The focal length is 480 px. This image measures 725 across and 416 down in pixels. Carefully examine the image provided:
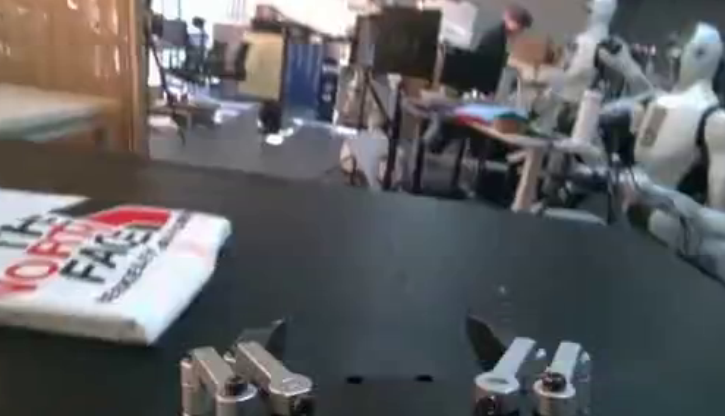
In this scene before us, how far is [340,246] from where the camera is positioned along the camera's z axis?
535 mm

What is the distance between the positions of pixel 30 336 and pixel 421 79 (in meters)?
2.452

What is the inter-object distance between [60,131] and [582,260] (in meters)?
1.151

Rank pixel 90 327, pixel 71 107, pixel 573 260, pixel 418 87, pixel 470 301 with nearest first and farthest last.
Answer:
1. pixel 90 327
2. pixel 470 301
3. pixel 573 260
4. pixel 71 107
5. pixel 418 87

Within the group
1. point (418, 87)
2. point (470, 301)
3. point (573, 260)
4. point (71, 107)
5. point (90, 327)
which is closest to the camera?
point (90, 327)

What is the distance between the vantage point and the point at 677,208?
5.303ft

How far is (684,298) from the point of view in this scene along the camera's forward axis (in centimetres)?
52.7

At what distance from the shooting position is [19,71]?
150.6 cm

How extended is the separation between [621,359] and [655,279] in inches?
8.82

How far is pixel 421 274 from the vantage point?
489 mm

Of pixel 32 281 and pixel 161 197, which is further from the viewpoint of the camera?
pixel 161 197

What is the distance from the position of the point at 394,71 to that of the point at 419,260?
7.275 ft

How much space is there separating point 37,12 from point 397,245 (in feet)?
5.019

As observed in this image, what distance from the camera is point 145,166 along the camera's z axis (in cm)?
73.9

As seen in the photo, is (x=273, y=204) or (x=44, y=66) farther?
(x=44, y=66)

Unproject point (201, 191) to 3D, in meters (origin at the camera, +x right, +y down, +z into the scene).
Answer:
(-0.222, -0.023, 0.655)

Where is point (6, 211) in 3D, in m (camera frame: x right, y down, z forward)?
(-0.344, 0.004, 0.451)

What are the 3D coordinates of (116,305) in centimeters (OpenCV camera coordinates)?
(-17.4, 6.9, 33.3)

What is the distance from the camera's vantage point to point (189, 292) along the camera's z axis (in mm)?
377

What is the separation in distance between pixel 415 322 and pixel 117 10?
148.4 centimetres

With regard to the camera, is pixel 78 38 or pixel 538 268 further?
pixel 78 38

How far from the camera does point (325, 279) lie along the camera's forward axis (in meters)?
0.454

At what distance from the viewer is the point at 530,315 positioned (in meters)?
0.436
